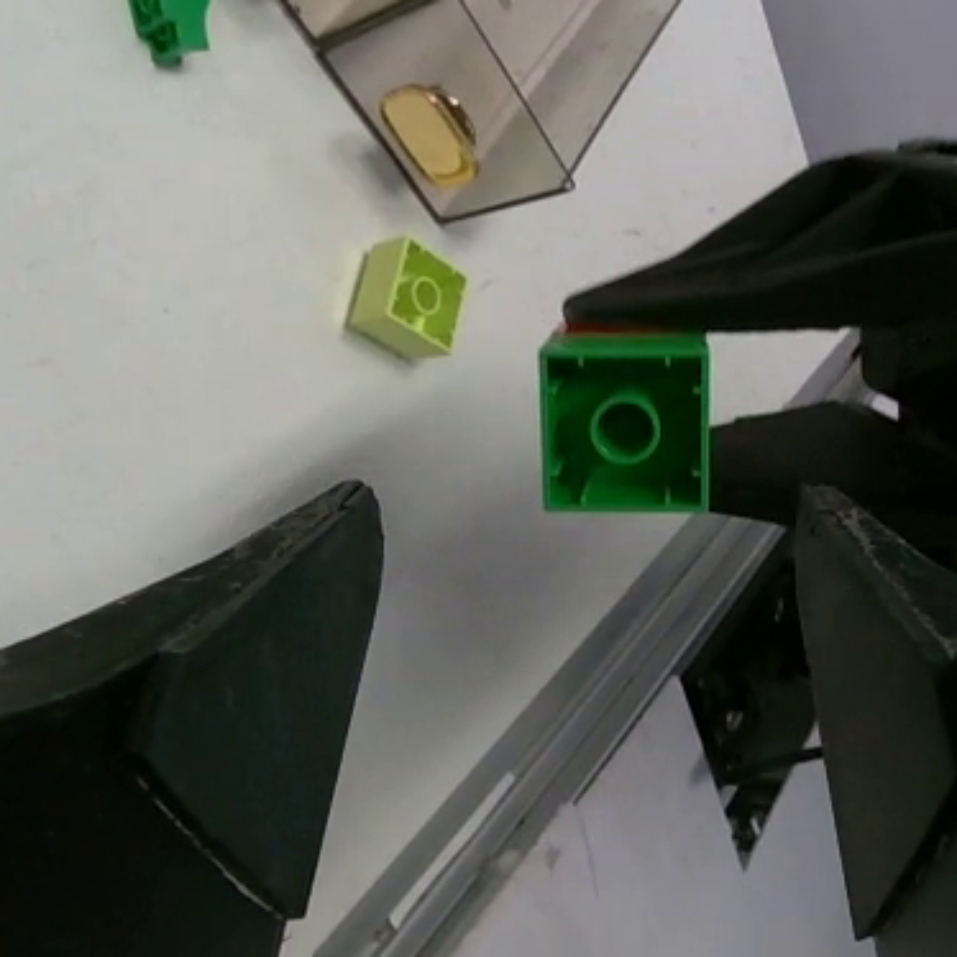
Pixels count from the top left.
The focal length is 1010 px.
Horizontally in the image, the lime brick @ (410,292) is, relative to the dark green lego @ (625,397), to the left.
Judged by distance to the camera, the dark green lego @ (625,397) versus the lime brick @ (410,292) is closer.
